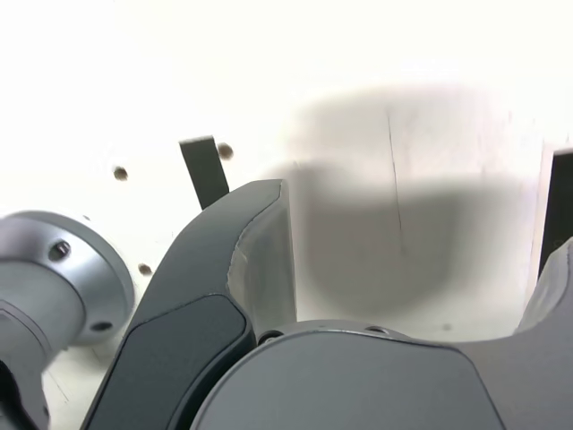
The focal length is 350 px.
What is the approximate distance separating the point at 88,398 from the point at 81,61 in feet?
0.883

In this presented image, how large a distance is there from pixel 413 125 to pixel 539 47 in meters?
0.062

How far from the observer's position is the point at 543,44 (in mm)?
156

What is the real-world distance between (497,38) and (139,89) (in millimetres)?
173

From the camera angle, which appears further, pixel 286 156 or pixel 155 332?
pixel 286 156

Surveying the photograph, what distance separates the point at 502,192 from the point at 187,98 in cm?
17.5

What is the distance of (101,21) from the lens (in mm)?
167

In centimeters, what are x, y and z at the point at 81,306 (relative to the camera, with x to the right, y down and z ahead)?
(-12.6, 5.7, 21.7)

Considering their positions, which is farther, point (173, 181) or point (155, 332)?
point (173, 181)

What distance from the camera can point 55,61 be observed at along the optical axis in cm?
17.7

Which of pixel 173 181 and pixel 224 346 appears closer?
pixel 224 346

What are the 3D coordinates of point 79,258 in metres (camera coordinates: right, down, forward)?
(-0.125, 0.026, 0.212)

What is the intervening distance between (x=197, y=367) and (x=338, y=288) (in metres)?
0.170

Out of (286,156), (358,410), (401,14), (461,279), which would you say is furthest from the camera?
(461,279)

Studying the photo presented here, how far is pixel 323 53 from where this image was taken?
165 mm

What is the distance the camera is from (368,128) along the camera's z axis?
0.179 metres

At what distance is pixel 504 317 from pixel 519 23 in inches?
6.69

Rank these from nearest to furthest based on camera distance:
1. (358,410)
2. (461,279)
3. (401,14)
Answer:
(358,410) < (401,14) < (461,279)

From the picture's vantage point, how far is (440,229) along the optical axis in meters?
0.200

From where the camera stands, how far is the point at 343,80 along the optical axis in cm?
17.0

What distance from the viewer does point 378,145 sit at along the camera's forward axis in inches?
7.16

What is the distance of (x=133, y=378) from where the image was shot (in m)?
0.062

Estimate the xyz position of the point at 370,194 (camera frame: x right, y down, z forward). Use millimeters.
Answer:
(48, -11, 194)
